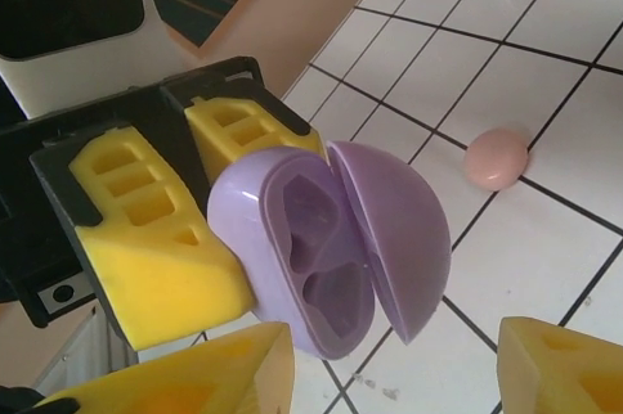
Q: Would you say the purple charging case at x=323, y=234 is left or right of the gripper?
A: Left
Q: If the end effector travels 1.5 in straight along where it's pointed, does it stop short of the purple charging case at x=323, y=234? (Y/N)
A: N
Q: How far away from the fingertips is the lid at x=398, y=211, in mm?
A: About 25 mm
